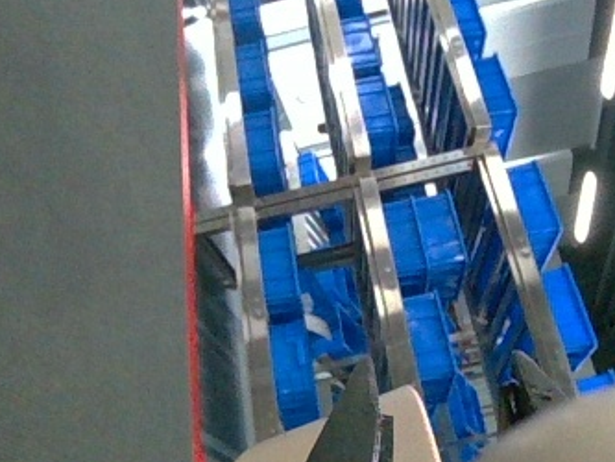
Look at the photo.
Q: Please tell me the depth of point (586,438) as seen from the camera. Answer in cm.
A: Approx. 7.7cm.
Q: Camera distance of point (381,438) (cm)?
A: Approx. 9.7cm.
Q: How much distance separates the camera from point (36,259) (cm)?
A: Approx. 45.4cm.
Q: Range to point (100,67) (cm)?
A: Approx. 64.0cm.
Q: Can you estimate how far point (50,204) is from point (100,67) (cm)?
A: Approx. 19.3cm.
